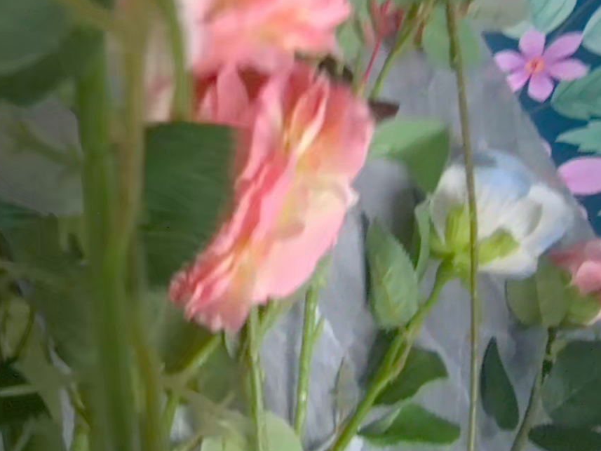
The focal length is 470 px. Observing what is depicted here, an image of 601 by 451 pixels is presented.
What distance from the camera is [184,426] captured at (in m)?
0.170

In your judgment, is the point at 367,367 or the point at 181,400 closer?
the point at 181,400

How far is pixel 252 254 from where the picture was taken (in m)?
0.129

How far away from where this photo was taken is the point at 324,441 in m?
0.243

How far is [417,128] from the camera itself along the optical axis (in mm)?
184

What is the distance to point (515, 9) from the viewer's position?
330 millimetres

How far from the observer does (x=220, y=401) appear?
0.579 ft

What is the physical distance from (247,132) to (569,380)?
32.7 centimetres

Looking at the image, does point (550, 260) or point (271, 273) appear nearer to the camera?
point (271, 273)

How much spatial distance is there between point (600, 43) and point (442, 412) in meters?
0.294

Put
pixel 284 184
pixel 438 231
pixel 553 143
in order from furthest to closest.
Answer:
pixel 553 143
pixel 438 231
pixel 284 184

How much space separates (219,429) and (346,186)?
0.099 metres

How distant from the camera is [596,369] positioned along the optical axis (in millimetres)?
374

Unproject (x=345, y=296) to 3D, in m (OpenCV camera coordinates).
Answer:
(0.021, 0.036, 0.270)

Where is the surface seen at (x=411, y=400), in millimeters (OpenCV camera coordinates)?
(52, 84, 264)

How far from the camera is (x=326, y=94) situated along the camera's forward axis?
0.138 metres

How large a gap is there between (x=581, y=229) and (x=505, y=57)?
0.180 meters

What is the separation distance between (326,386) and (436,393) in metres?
0.097

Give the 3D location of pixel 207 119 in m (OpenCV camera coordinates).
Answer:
(-0.025, -0.026, 0.125)

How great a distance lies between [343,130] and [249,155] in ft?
0.100

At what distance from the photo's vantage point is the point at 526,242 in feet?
1.005

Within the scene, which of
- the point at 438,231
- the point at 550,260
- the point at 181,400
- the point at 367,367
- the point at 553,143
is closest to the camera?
the point at 181,400
